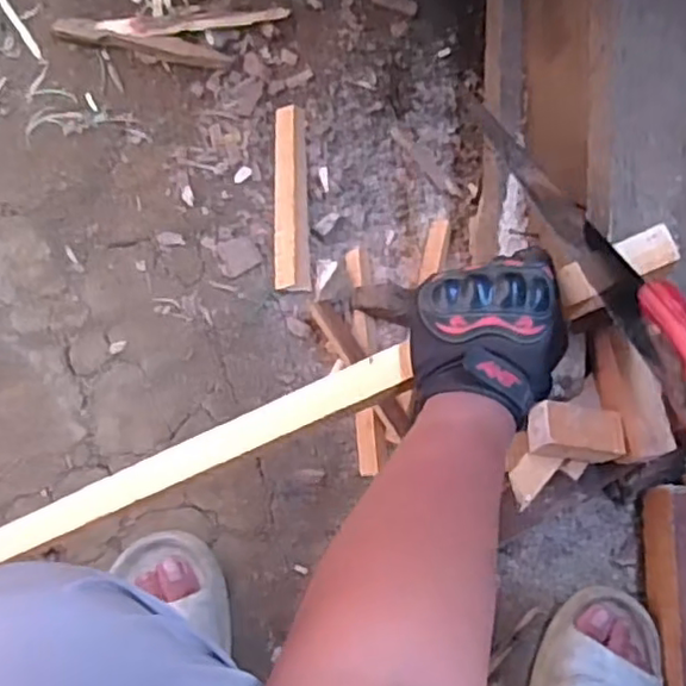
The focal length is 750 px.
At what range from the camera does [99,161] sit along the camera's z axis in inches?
30.12

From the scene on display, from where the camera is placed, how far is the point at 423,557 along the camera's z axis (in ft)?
1.030

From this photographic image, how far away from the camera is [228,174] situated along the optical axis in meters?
0.772

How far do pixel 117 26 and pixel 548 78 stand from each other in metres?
0.410

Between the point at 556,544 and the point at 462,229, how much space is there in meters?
0.339

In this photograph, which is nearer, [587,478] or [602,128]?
[602,128]

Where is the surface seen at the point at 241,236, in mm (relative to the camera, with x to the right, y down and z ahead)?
(-97, -97, 759)

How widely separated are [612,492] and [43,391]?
0.568 metres

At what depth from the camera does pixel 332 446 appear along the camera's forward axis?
727 mm

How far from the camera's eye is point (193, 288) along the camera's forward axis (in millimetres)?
745

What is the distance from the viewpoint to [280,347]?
74.3 cm

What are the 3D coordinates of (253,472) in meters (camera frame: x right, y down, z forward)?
(-0.085, 0.129, 0.716)

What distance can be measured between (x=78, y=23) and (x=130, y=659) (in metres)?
0.707

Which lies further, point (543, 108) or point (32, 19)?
point (32, 19)

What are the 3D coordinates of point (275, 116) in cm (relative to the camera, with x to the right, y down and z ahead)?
(-6.3, -21.5, 77.7)

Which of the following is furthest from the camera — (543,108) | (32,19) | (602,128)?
(32,19)

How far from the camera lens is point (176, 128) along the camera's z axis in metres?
0.775

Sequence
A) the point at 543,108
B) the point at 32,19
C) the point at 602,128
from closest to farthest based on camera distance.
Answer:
1. the point at 602,128
2. the point at 543,108
3. the point at 32,19

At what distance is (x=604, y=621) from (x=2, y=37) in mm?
802

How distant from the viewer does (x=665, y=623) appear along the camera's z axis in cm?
68.2

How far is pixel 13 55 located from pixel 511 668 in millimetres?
767

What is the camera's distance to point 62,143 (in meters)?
0.765

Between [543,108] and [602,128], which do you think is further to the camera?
[543,108]
